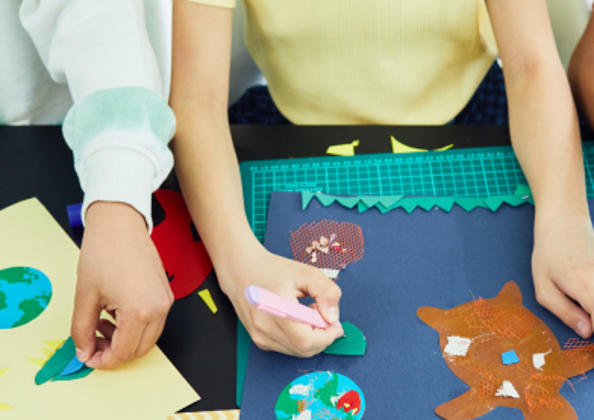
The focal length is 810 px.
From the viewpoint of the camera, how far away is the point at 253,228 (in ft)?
2.81

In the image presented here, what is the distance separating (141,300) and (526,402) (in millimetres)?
348

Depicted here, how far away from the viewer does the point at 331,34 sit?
1.06 meters

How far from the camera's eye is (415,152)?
94cm

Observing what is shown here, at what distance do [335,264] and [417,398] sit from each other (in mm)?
174

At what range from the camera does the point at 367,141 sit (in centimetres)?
95

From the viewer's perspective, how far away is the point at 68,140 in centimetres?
86

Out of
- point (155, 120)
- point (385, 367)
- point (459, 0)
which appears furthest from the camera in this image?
point (459, 0)

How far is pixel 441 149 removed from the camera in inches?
37.0

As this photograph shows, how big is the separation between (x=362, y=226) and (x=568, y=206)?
21 centimetres

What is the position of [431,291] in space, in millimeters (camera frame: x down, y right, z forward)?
(79, 130, 773)

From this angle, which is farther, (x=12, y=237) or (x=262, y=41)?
(x=262, y=41)

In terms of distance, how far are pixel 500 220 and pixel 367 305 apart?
0.19 m

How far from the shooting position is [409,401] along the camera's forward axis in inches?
26.9

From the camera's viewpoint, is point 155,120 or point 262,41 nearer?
point 155,120

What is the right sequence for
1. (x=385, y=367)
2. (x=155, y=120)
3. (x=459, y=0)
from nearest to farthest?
(x=385, y=367), (x=155, y=120), (x=459, y=0)

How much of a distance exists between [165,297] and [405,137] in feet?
1.22

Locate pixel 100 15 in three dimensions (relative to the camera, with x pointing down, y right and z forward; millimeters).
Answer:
(-215, -218, 912)

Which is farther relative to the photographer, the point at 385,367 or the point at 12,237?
the point at 12,237

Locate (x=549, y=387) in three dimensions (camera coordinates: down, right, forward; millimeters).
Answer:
(154, 219, 689)

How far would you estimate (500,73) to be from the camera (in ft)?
3.98

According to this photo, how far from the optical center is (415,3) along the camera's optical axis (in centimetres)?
104

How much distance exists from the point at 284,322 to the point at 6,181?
15.8 inches
